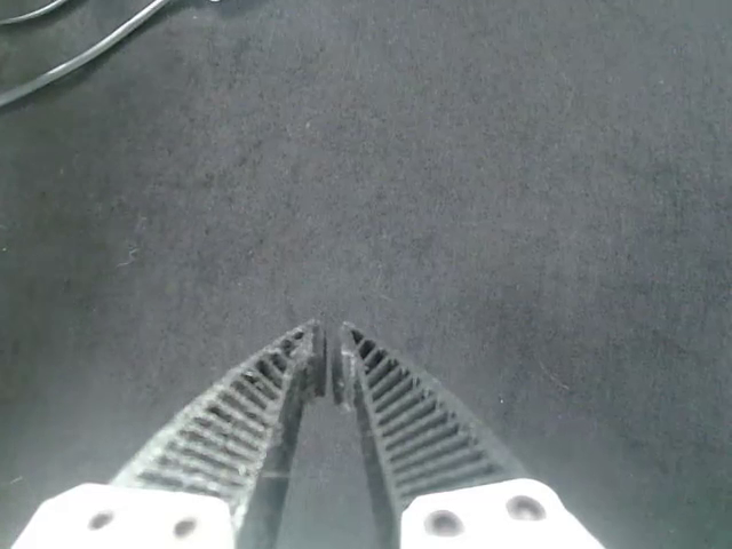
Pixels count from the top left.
Would you say the surface at 679,348 is behind the surface at 492,479, depth-wise, from the camera's view? Yes or no? Answer: Yes
camera to the surface at 248,151 distance pls Answer: About 23.9 centimetres
Is the surface at 615,222 less than 30 centimetres out from the lens? Yes or no? Answer: Yes
Give me the range from the camera to the surface at 654,355. Answer: About 23.1 centimetres
Looking at this photo, what's the depth of the surface at 21,281? Answer: About 22.2 centimetres
Tell me the distance between the camera and the surface at 307,271. Answer: About 23.0 centimetres
Say how far the surface at 654,355 is from the surface at 615,222. Answer: About 6.2 centimetres
